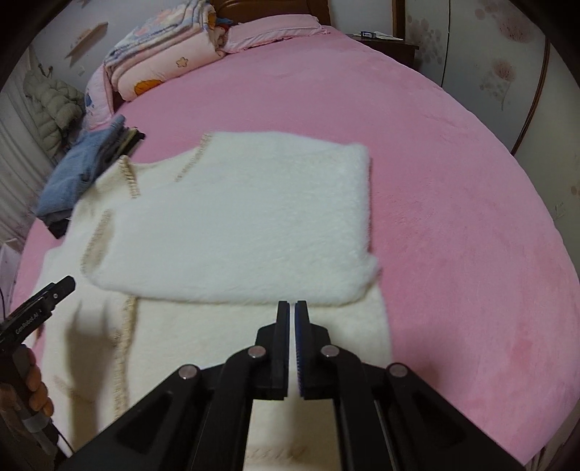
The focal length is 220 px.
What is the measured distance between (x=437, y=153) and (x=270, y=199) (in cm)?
23.7

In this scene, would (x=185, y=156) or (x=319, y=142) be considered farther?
(x=185, y=156)

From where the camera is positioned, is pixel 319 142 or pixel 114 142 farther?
pixel 114 142

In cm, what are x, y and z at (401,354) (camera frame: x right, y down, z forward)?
(8.4, 7.9, 13.9)

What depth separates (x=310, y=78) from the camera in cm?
42.7

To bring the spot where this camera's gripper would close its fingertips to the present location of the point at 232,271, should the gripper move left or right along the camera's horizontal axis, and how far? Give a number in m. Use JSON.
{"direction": "left", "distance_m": 0.053}

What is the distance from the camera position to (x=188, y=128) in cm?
39.6

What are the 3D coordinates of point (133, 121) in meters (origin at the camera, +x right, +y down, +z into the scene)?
(-0.587, -0.481, 0.572)

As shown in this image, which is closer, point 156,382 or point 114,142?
point 156,382

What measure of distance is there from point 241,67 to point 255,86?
31.0 centimetres

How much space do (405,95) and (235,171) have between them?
388 millimetres

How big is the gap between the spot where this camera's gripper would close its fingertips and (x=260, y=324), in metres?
0.05

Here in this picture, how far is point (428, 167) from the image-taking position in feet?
0.74

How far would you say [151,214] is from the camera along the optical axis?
0.27m

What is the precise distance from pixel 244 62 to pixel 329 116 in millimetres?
673

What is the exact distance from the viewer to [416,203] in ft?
0.66

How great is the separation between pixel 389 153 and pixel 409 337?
0.22 m

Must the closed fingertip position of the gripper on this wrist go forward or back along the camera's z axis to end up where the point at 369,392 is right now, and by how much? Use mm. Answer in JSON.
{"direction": "back", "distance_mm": 73}

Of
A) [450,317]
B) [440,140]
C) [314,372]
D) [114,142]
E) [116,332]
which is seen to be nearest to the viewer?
[314,372]

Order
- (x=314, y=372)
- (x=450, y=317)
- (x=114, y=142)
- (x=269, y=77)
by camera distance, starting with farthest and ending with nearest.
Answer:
(x=269, y=77), (x=114, y=142), (x=450, y=317), (x=314, y=372)

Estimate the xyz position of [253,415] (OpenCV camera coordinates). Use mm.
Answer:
(-27, 122, 129)

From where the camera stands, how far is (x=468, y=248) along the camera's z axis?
167 millimetres

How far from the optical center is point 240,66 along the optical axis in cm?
62.1

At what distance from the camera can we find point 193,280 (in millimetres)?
198

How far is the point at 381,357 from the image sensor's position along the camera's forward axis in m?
0.14

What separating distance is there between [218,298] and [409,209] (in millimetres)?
201

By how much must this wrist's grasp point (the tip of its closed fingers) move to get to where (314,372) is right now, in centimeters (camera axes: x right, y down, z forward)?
(0.8, 0.8, -5.7)
